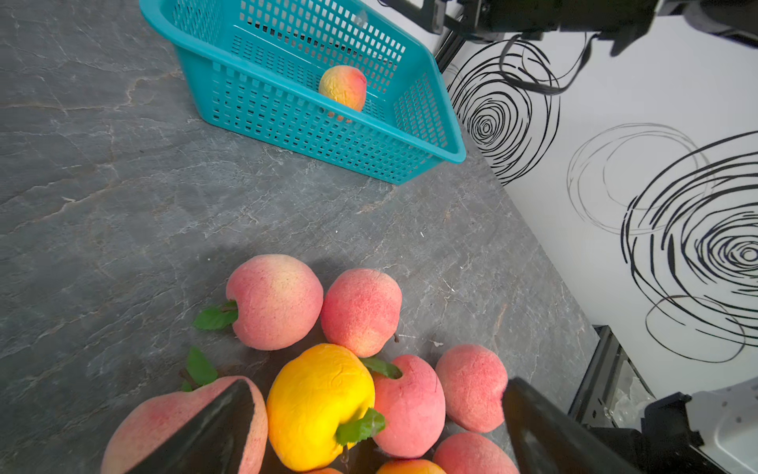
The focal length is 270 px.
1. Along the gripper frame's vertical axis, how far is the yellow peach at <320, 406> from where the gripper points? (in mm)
down by 86 mm
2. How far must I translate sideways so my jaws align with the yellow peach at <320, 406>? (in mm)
left by 38 mm
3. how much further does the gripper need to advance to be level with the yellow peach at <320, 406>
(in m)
0.050 m
